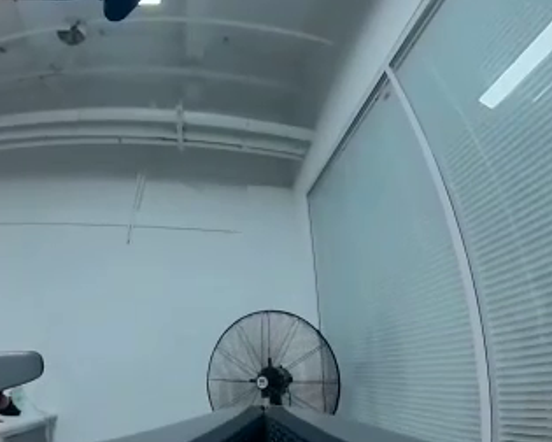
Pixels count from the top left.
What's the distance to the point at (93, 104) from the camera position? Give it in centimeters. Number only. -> 155
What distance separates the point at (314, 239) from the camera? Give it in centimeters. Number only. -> 156
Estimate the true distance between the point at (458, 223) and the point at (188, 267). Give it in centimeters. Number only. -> 125
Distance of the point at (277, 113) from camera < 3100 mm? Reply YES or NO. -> YES
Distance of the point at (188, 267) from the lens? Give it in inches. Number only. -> 55
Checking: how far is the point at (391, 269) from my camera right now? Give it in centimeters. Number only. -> 90
